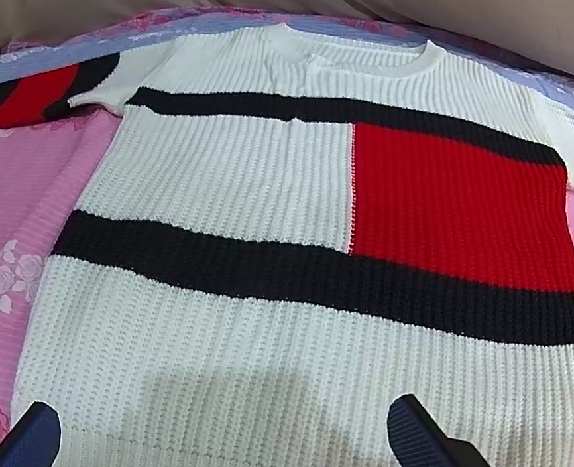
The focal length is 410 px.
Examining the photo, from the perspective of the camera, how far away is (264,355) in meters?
0.24

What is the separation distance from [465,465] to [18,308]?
295 mm

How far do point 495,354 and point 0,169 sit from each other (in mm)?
482

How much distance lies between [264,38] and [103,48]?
24.8 cm

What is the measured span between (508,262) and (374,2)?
0.48 m

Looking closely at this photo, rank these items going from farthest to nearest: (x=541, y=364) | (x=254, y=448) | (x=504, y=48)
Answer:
(x=504, y=48) → (x=541, y=364) → (x=254, y=448)

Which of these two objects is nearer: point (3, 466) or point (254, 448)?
point (3, 466)

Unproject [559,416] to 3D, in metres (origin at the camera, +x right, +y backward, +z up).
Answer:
(0.186, -0.206, -0.109)

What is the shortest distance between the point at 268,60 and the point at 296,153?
179 mm

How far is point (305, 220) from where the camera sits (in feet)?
1.00

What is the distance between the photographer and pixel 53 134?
39.2 centimetres

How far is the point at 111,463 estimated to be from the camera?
188mm

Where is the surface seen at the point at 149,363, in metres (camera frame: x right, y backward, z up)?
(-0.084, -0.232, -0.079)

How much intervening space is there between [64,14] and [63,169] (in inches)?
19.06

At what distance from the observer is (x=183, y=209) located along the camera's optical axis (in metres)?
0.30

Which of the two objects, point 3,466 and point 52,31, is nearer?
point 3,466

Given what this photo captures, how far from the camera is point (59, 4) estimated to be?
58.0 centimetres

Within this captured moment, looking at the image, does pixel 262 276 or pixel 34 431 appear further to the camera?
pixel 262 276

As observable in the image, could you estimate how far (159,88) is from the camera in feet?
1.37

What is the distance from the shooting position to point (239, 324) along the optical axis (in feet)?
0.83

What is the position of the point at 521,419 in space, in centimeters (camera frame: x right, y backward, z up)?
(15.5, -21.0, -10.9)

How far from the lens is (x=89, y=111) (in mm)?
413

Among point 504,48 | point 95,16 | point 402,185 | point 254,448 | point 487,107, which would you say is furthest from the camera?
point 95,16
